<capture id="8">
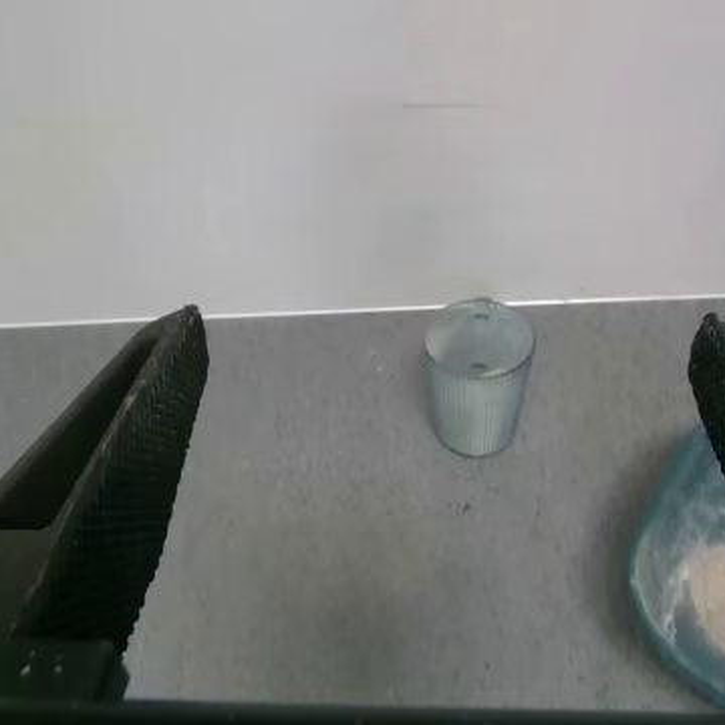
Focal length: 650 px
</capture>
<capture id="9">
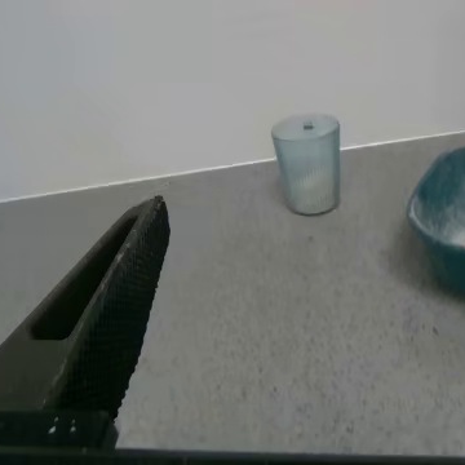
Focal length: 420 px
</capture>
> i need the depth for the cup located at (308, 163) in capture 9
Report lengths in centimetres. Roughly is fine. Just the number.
49
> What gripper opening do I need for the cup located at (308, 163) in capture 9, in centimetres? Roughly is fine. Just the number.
7
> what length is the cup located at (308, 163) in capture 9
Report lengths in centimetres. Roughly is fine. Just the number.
13
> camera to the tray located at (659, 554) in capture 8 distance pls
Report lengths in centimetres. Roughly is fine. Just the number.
43
